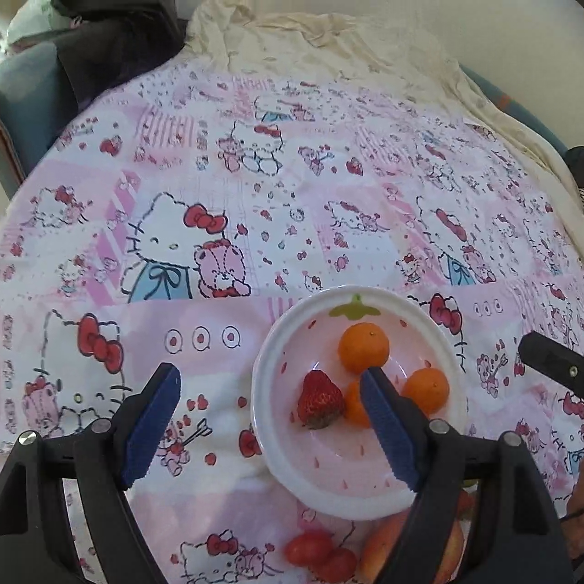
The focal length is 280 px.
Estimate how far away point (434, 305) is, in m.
0.26
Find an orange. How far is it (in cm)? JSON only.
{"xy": [363, 344], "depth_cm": 21.1}
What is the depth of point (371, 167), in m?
0.36
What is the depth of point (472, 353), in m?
0.24
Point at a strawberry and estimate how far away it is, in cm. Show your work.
Pixel: (322, 400)
Edges: (297, 414), (336, 385)
Span in pixels = sqrt((336 - 297)^2 + (414 - 385)^2) = 49 px
Actual span: about 3.5 cm
Depth = focal length * actual span / span in pixels = 280 * 3.5 / 49 = 20.0 cm
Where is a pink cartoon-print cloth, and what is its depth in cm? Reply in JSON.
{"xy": [194, 187], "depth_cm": 28.7}
